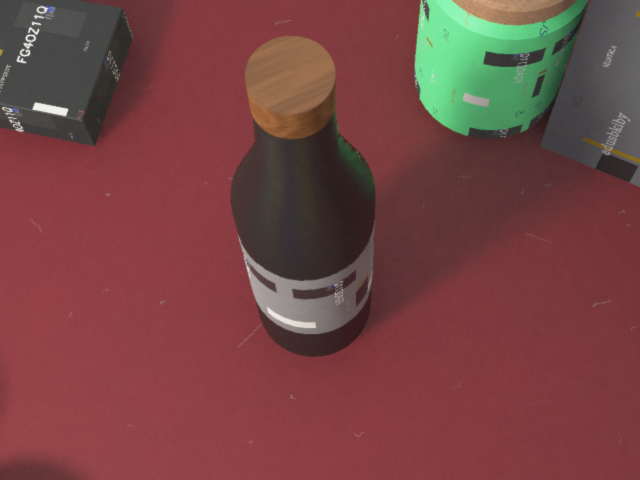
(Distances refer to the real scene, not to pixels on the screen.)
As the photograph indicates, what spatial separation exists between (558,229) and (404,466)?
0.507 ft

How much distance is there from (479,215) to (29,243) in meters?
0.247

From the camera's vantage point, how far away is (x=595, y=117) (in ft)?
1.778

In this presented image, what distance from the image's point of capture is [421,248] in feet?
1.876

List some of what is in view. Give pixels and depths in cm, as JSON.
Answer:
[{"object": "bottle", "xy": [303, 203], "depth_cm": 39.8}]

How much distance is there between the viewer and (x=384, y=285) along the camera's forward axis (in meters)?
0.564

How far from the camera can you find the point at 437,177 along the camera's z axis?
58.8cm

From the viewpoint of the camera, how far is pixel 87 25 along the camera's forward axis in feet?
1.955

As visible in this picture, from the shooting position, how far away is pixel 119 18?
598mm

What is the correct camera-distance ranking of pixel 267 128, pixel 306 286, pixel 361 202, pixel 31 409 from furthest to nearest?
1. pixel 31 409
2. pixel 306 286
3. pixel 361 202
4. pixel 267 128

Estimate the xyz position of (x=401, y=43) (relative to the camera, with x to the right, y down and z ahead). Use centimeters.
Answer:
(4.8, -11.6, 62.2)

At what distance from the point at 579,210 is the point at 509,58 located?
109 millimetres

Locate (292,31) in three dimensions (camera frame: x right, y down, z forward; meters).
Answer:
(-0.016, -0.124, 0.627)

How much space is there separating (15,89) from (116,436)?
0.199 meters

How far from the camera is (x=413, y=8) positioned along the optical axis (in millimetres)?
631

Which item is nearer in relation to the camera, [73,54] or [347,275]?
[347,275]

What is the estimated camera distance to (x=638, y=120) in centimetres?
52.7

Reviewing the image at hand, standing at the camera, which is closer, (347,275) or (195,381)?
(347,275)
